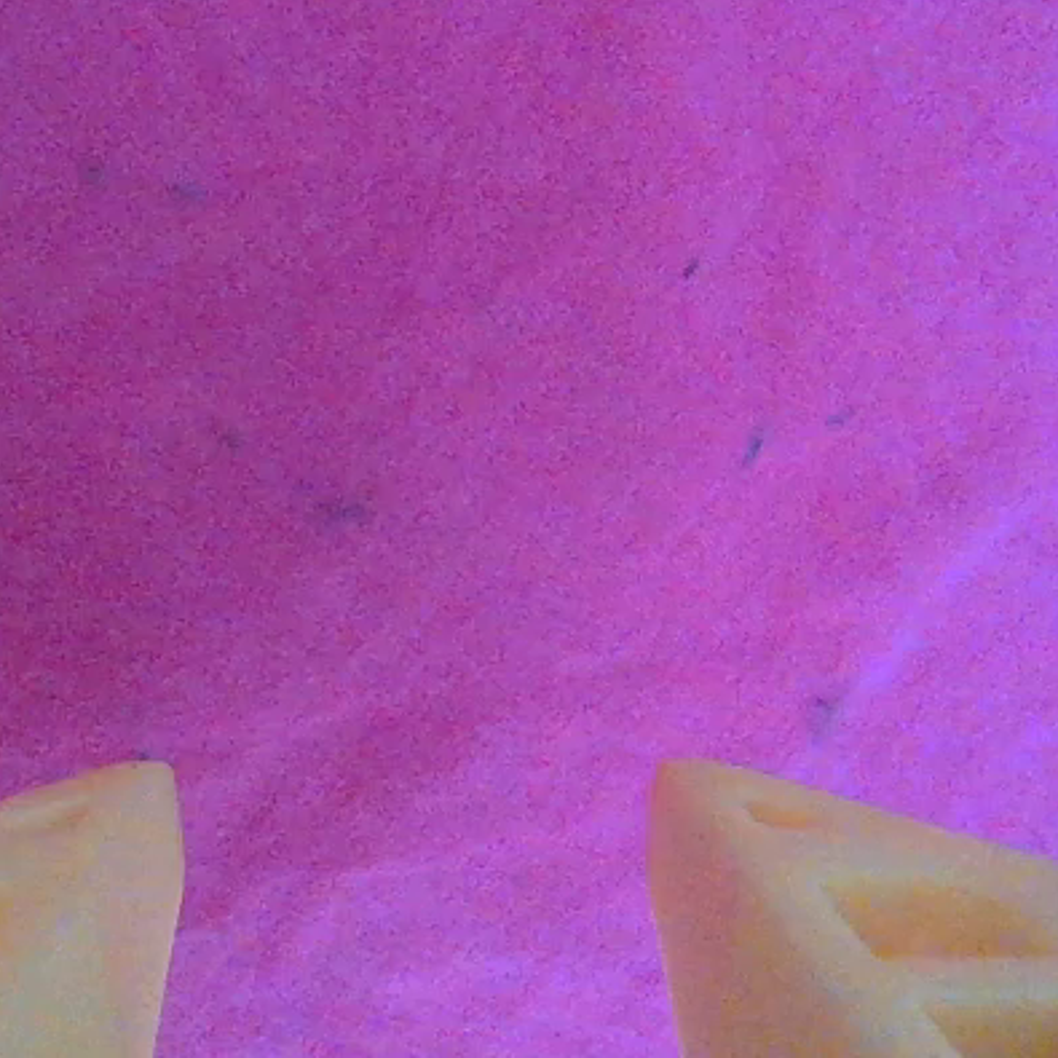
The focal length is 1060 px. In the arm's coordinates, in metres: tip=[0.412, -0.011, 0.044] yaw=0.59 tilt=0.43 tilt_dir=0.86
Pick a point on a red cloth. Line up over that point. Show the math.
Red cloth: pixel (405, 306)
Going straight down, the gripper lands at: (323, 681)
Error right in the image: about 0.009 m
Error up in the image: about 0.041 m
Image right, in the arm's axes = (cos(yaw), sin(yaw)) = (cos(0.59), sin(0.59)) = (0.831, 0.556)
Image up, in the arm's axes = (-sin(yaw), cos(yaw)) = (-0.556, 0.831)
Move = error right * image right + error up * image up = 0.009 * (0.831, 0.556) + 0.041 * (-0.556, 0.831) = (-0.015, 0.039) m
Goal = tip + move = (0.412, -0.011) + (-0.015, 0.039) = (0.397, 0.028) m
Length of the move = sqrt((-0.015)^2 + 0.039^2) = 0.042 m
Already lined up (within 0.02 m)? 0.042 >= 0.02, so no
